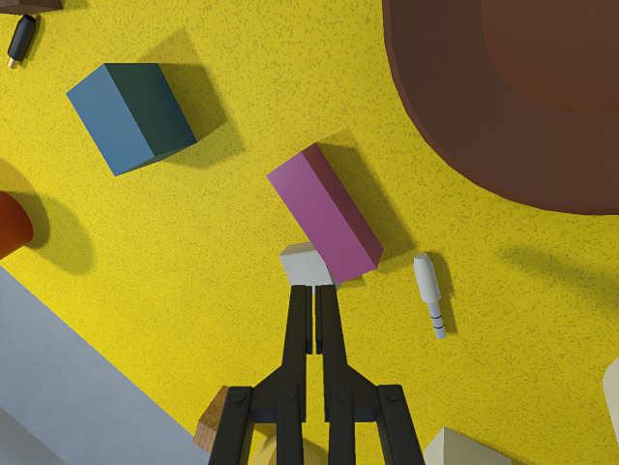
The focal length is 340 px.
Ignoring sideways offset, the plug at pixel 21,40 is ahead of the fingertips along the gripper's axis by 170 millimeters.
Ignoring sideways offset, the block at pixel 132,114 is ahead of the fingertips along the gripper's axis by 93 millimeters.
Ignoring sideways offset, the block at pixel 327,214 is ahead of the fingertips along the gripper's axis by 59 millimeters.
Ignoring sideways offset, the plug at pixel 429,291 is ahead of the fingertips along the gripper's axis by 39 millimeters.
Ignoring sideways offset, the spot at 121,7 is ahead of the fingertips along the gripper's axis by 152 millimeters.
